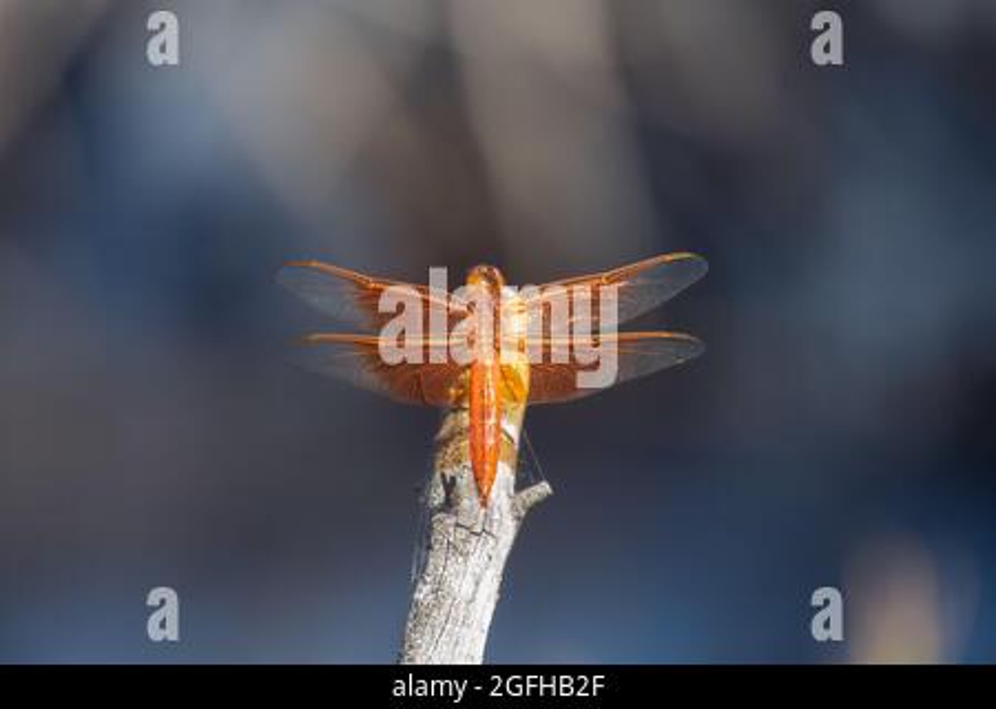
Q1. From where the camera is, is point (448, 555) the more distant one compared to point (676, 266)? Return a boolean.
A1. false

Q2. Is the camera more than 50 cm away from the weathered wooden stick near (463, 546)? Return a boolean.
A2. false

Q3. How far is the orange dragonfly near (492, 342) from me, looking through this camera? Measure in centimetres. Number only.
A3. 30.4

Q4. Distance of point (492, 391) from the lens? Measure in centimetres. Number only.
A4. 29.9

